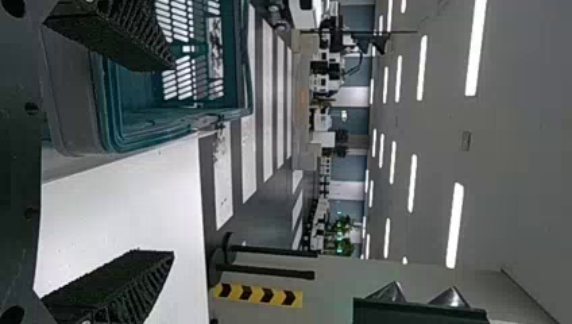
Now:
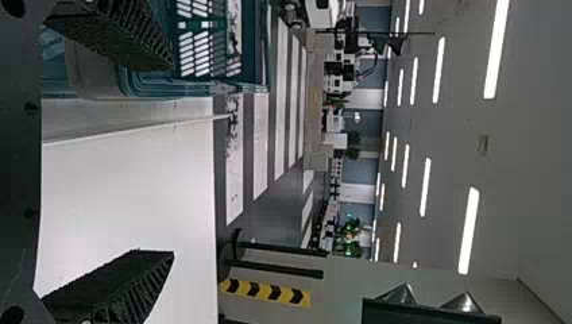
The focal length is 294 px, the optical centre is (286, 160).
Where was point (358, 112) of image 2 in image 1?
[345, 110]
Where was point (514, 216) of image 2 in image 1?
[497, 210]
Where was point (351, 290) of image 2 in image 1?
[342, 290]
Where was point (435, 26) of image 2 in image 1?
[417, 25]
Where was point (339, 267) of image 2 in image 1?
[330, 267]
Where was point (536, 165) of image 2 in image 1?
[516, 160]
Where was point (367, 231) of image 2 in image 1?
[357, 228]
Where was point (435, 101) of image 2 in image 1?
[419, 99]
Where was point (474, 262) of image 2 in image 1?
[461, 256]
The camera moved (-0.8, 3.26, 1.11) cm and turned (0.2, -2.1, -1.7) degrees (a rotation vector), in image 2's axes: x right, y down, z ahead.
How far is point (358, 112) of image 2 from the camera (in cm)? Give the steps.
In image 1: (345, 110)
Lens distortion: small
With the camera's turn undone = (345, 110) rotated by (-0.2, 2.1, 1.7) degrees = (358, 113)
Shift in y = 113 − 112 = 1 px, too small to triangulate
Depth ≈ 1189.1 cm
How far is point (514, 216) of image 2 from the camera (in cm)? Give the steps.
In image 1: (497, 210)
Lens distortion: small
With the camera's turn undone = (497, 210) rotated by (-0.2, 2.1, 1.7) degrees = (512, 219)
Shift in y = 219 − 216 = 3 px, too small to triangulate
Depth ≈ 288.4 cm
